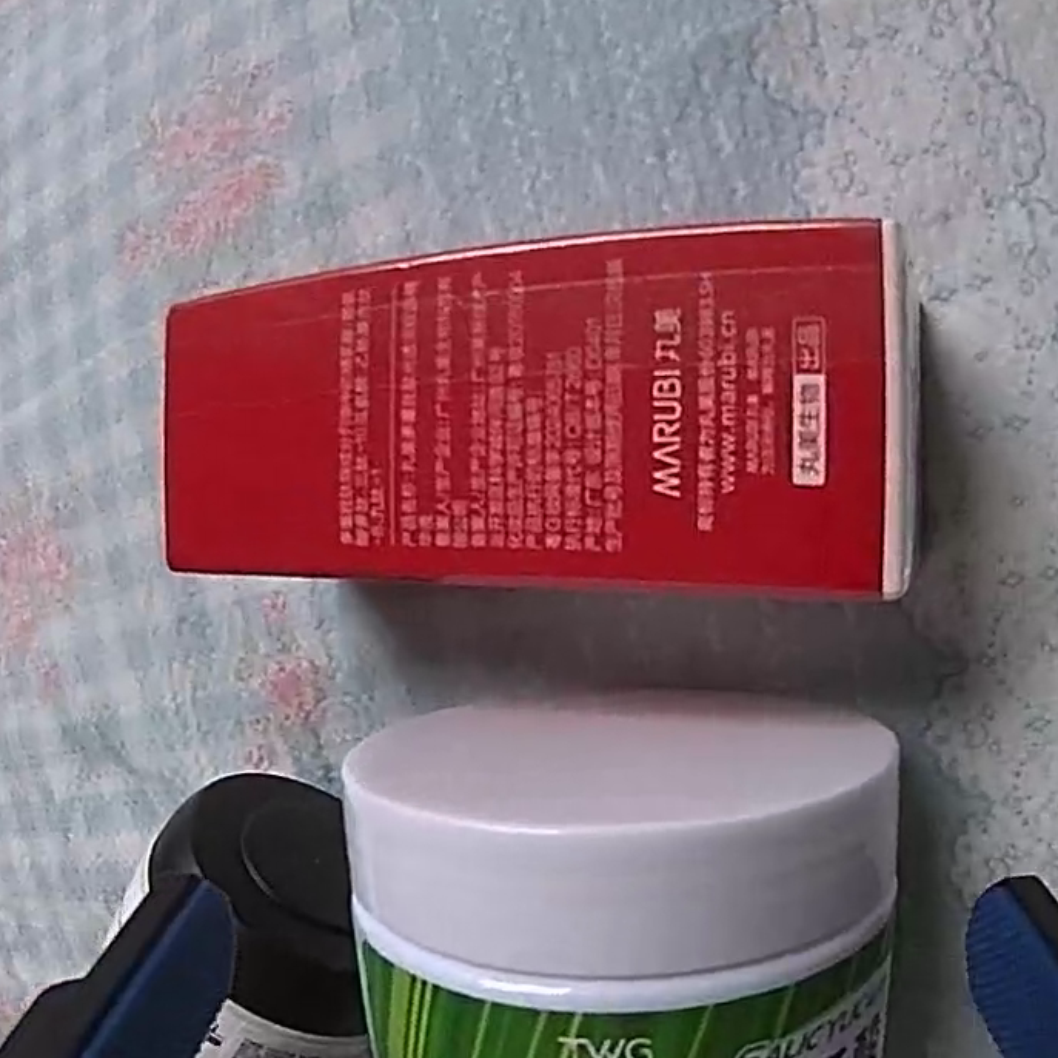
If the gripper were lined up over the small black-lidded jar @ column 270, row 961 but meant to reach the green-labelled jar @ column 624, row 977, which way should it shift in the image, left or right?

Right

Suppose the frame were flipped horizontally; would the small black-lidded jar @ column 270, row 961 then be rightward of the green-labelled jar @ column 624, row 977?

Yes

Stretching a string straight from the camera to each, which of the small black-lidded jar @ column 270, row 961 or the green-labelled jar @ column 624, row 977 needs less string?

The green-labelled jar

